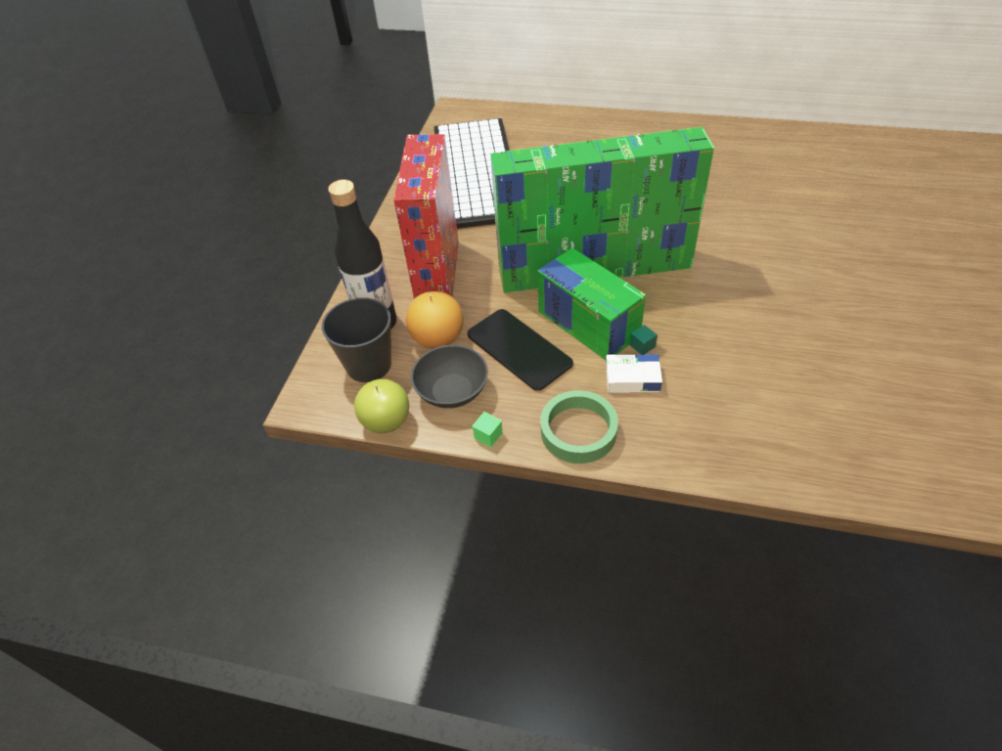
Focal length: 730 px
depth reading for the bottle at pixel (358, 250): 36.6 inches.
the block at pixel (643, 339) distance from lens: 38.3 inches.
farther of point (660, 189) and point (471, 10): Point (471, 10).
